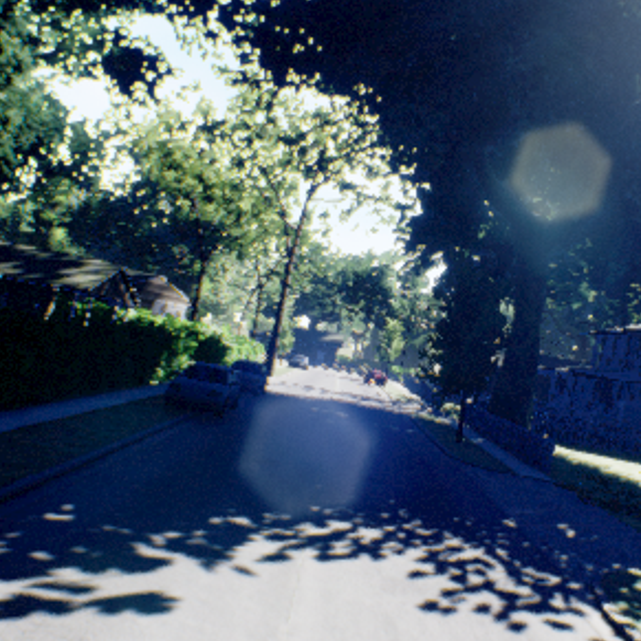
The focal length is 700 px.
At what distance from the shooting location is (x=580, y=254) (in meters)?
41.1

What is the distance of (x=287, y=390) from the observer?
4397 centimetres

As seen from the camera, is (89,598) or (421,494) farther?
(421,494)

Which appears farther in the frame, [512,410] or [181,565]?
[512,410]

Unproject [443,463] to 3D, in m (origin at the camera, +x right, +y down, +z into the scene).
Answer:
(4.19, 4.69, 23.00)

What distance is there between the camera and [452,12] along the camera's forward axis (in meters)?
29.9

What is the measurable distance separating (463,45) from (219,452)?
21.2 metres

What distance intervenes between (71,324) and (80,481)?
43.0 ft

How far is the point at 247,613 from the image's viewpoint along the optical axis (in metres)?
8.22

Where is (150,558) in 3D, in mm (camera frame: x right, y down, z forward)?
(-2036, 3012, 9676)

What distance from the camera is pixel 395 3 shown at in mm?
31356

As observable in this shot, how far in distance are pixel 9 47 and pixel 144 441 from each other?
35.9 m

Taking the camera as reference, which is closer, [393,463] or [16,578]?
[16,578]

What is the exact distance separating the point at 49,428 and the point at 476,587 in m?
11.0

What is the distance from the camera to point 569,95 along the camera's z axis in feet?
85.9

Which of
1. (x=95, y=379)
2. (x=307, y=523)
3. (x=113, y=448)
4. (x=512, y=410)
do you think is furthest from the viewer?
(x=512, y=410)

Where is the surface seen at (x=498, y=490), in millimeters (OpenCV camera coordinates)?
(5073, 4731, 19276)

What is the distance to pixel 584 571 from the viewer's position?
11.9m

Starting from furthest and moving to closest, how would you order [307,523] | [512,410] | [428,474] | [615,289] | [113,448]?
1. [512,410]
2. [615,289]
3. [428,474]
4. [113,448]
5. [307,523]

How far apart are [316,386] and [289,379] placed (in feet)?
10.6

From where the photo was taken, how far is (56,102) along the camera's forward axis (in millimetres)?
54026

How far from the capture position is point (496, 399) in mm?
37554

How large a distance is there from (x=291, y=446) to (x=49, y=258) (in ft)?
104
